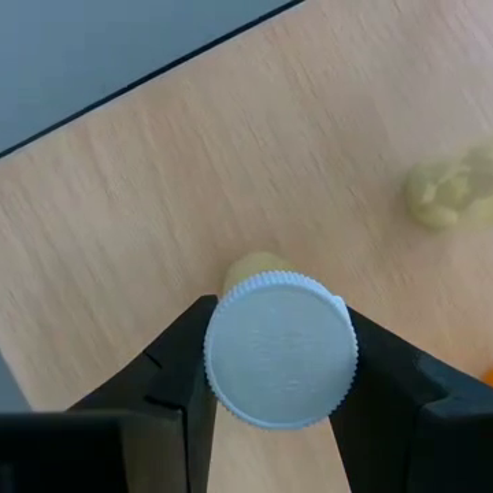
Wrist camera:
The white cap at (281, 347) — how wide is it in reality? 2.5 centimetres
